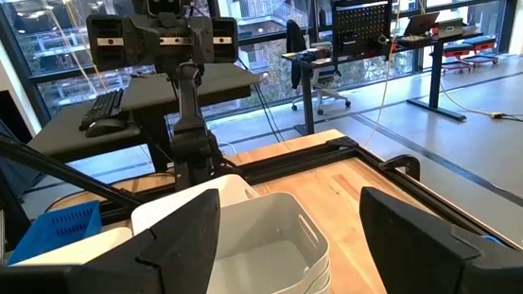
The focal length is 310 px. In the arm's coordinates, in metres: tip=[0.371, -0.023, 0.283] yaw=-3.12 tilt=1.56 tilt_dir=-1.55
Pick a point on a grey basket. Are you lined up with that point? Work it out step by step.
Grey basket: pixel (268, 247)
Going straight down, the gripper lands: below the picture
Gap right in the picture ≈ -0.041 m
Gap up in the picture ≈ 0.295 m
Picture right, in the arm's axes = (cos(yaw), sin(yaw)) = (cos(-3.12), sin(-3.12)) = (-1.000, -0.022)
Picture up, in the arm's axes = (-sin(yaw), cos(yaw)) = (0.022, -1.000)
Move = gap right × picture right + gap up × picture up = -0.041 × (-1.000, -0.022) + 0.295 × (0.022, -1.000) = (0.047, -0.294) m
Target = tip + move = (0.371, -0.023) + (0.047, -0.294) = (0.418, -0.317) m
Distance to move = √(0.047² + (-0.294)²) = 0.298 m
Lined up (within 0.02 m)? 0.298 ≥ 0.02, so no
